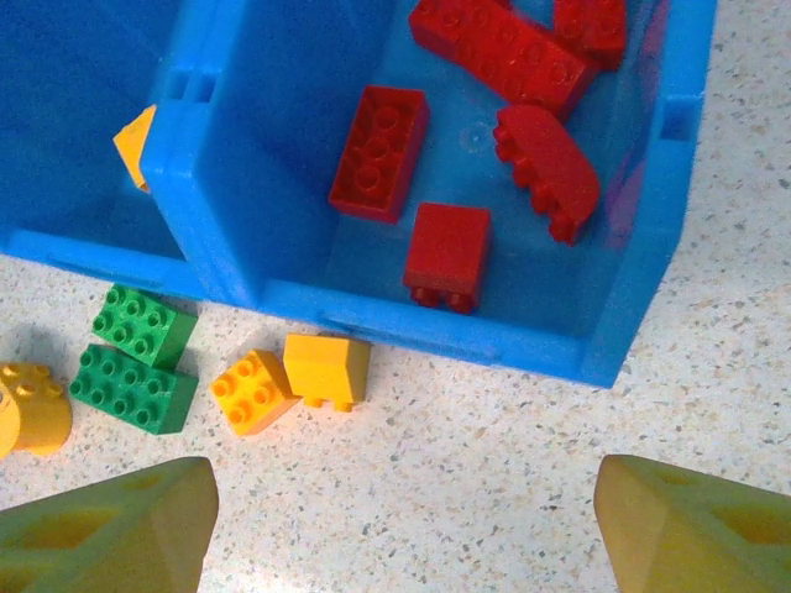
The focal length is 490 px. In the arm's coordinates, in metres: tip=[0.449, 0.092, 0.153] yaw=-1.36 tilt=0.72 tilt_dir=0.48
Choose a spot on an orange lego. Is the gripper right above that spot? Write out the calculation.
Orange lego: at (251, 391)
Going straight down, the gripper lands at: (473, 440)
Error right in the picture ~ -0.105 m
Error up in the picture ~ 0.024 m
Picture right, in the arm's axes = (cos(yaw), sin(yaw)) = (cos(-1.36), sin(-1.36)) = (0.209, -0.978)
Picture up, in the arm's axes = (-sin(yaw), cos(yaw)) = (0.978, 0.209)
Move = error right * picture right + error up * picture up = -0.105 * (0.209, -0.978) + 0.024 * (0.978, 0.209) = (0.002, 0.108) m
New position = tip + move = (0.449, 0.092) + (0.002, 0.108) = (0.451, 0.200) m
Length of the move = sqrt(0.002**2 + 0.108**2) = 0.108 m
Lined up (within 0.02 m)? 0.108 >= 0.02, so no
